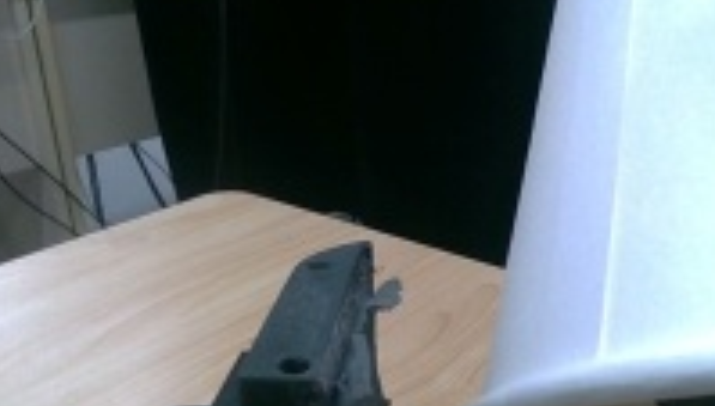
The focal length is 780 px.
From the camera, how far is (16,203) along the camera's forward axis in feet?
5.34

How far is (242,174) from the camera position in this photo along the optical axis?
4.731 ft

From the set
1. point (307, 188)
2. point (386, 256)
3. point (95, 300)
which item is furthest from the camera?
point (307, 188)

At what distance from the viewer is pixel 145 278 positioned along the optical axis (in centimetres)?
43.7

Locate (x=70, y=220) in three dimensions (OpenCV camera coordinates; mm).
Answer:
(-549, 38, 1562)

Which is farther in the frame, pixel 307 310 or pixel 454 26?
pixel 454 26

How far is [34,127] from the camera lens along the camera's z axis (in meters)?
1.47

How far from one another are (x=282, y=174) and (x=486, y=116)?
1.393ft

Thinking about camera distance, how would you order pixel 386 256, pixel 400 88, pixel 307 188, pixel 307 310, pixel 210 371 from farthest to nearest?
1. pixel 307 188
2. pixel 400 88
3. pixel 386 256
4. pixel 210 371
5. pixel 307 310

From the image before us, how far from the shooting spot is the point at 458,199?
133.9 centimetres

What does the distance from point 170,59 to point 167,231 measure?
36.49 inches

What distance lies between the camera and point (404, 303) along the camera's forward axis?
397 mm

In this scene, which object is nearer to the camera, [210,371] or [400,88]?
[210,371]

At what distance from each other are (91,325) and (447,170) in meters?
1.00

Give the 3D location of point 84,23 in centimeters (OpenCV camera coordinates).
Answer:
(-48.3, -31.9, 147.3)

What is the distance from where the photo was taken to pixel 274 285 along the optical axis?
42.1cm

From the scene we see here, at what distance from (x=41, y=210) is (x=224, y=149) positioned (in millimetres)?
401

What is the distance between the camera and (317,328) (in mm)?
87

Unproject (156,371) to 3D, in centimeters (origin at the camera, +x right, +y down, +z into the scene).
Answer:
(-8.8, 7.5, 34.8)

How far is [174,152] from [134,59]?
0.25 m

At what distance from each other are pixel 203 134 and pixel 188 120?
0.04 metres

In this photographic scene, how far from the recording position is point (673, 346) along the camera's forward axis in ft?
0.23

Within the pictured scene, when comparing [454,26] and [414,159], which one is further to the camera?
[414,159]
